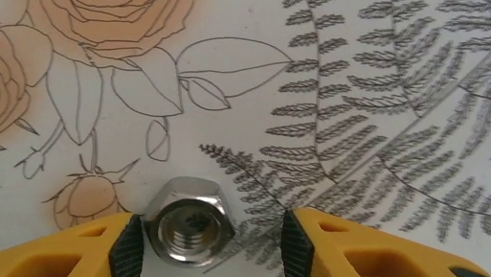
Teleop check: in the wrist view, should I jog up or down to line up with the shiny silver nut located at (188, 220), and how far?
0.3 cm up

Relative to the gripper, how far over to the left or right is the shiny silver nut located at (188, 220)?
0.6 cm left

